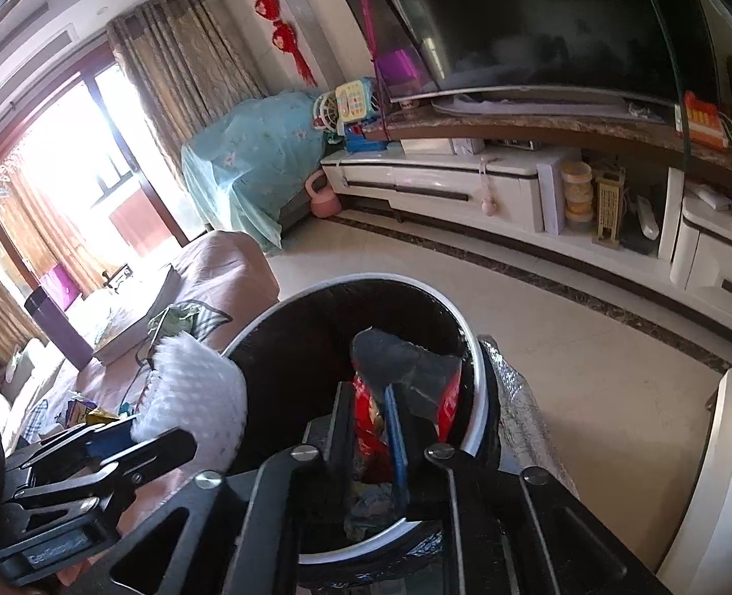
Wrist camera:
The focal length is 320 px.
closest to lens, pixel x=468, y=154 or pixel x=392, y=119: pixel x=468, y=154
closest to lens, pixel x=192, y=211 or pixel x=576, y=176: pixel x=576, y=176
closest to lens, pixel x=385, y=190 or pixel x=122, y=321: pixel x=122, y=321
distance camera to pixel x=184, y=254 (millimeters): 589
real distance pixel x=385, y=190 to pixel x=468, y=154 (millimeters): 451
